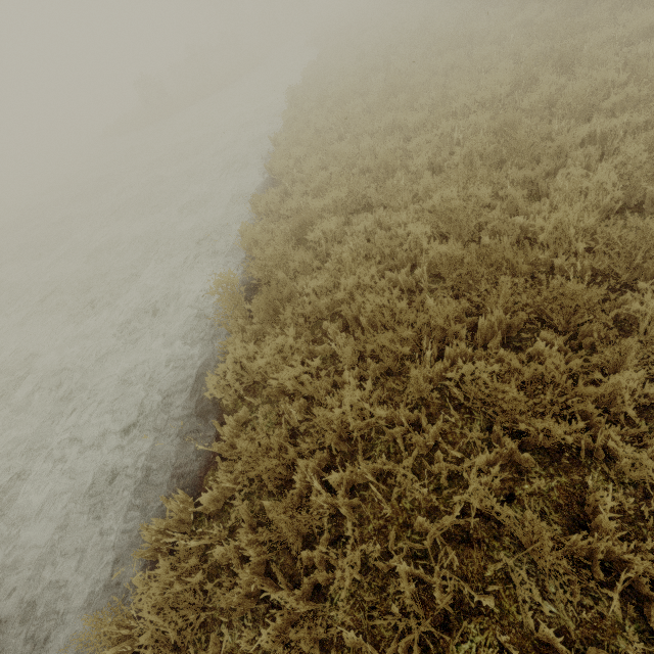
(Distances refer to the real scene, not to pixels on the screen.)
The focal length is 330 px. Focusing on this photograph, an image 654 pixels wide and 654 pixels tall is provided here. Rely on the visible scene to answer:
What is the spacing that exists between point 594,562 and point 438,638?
1.20 m

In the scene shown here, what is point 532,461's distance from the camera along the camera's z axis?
2.70 metres

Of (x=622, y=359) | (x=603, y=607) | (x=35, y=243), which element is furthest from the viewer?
(x=35, y=243)

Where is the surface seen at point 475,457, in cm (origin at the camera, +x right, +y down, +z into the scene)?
(124, 109, 274)

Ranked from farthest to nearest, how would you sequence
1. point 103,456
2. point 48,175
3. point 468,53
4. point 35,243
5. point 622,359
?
point 48,175 > point 35,243 > point 468,53 > point 103,456 > point 622,359

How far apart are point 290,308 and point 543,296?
2954 millimetres

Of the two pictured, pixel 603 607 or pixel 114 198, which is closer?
pixel 603 607

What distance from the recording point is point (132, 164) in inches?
727

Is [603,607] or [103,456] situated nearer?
[603,607]

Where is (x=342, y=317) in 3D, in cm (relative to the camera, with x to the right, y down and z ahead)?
(23, -14, 478)

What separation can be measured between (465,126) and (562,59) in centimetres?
311

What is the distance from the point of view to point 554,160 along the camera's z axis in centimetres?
520

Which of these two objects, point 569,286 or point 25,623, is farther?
point 25,623

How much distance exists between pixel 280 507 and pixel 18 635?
11.2ft

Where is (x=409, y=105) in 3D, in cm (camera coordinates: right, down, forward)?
(216, -580, 858)

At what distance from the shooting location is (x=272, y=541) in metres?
3.11

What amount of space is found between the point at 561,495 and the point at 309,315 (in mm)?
3311

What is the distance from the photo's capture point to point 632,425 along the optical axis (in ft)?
9.14

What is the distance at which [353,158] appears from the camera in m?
8.21

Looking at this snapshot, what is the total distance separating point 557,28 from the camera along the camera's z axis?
8.33 metres
